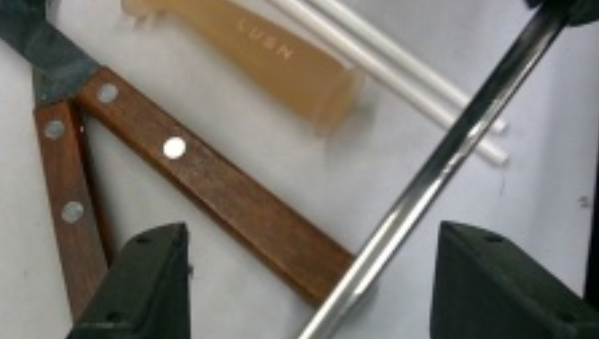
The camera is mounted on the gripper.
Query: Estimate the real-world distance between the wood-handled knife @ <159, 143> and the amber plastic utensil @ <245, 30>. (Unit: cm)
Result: 3.9 cm
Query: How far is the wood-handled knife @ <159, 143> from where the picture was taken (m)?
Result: 0.157 m
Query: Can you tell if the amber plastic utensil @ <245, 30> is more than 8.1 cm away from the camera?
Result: yes
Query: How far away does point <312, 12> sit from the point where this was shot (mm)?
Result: 182 mm
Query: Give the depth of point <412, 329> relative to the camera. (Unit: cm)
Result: 14.2 cm
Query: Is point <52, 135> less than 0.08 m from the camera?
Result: no
